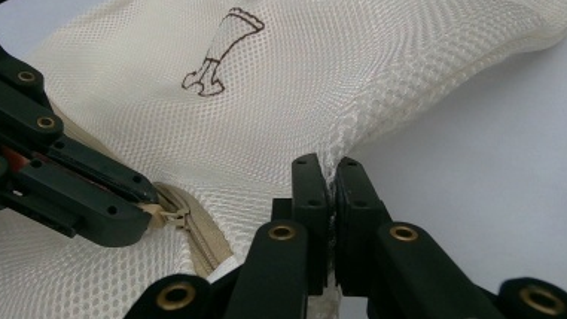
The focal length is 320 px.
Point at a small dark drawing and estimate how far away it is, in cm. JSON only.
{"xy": [219, 54], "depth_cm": 23.9}
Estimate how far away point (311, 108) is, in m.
0.20
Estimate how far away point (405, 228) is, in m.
0.07
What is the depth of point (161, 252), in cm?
12.8
